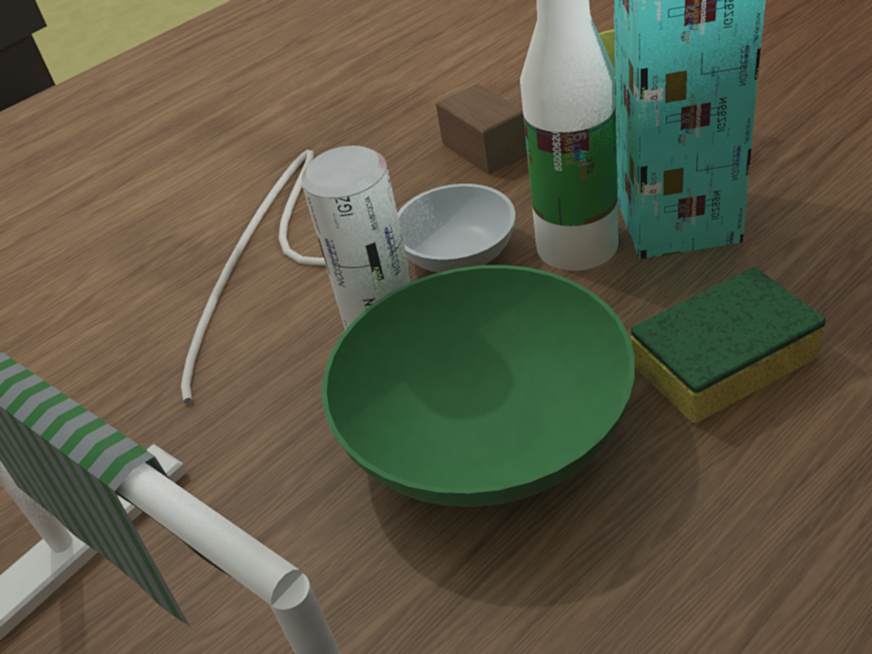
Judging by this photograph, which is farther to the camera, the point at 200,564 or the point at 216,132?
the point at 216,132

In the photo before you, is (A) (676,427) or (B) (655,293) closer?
(A) (676,427)

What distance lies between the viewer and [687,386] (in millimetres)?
535

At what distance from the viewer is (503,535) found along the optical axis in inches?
20.25

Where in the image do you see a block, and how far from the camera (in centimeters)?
(482,128), 74.7 centimeters

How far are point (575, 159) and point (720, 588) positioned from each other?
0.28 meters

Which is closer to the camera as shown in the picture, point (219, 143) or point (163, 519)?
point (163, 519)

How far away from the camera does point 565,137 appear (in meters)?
0.59

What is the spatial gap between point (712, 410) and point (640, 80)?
0.20m

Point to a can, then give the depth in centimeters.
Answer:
(356, 226), 56.4 centimeters

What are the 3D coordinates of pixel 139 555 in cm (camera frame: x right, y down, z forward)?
(-10.6, 8.2, 33.3)

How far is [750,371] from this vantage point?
1.785 feet

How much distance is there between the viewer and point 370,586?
503 mm

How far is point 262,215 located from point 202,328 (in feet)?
0.46

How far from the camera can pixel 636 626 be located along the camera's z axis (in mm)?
464

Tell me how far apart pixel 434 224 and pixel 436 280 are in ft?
0.40

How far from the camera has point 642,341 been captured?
0.56m

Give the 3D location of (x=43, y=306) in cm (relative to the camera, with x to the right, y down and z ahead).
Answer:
(-30.9, -1.6, 73.2)

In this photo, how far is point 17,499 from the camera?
1.646 ft
